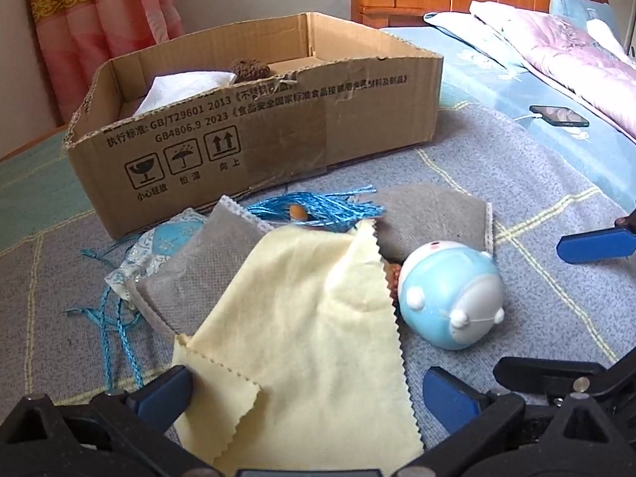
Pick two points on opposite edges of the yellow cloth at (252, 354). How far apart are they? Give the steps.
Physical span ~ 9.7 cm
Edges: (172, 359), (400, 347)
Span in pixels = sqrt((400 - 172)**2 + (359 - 347)**2) = 228 px
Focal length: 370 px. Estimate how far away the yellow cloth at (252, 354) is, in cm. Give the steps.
Distance from the camera = focal length * physical span / span in pixels = 370 * 9.7 / 228 = 15.7 cm
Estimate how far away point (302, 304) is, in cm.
16.2
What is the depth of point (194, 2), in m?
0.852
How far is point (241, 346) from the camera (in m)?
0.150
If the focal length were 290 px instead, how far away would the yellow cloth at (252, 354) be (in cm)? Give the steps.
Distance from the camera = focal length * physical span / span in pixels = 290 * 9.7 / 228 = 12.3 cm
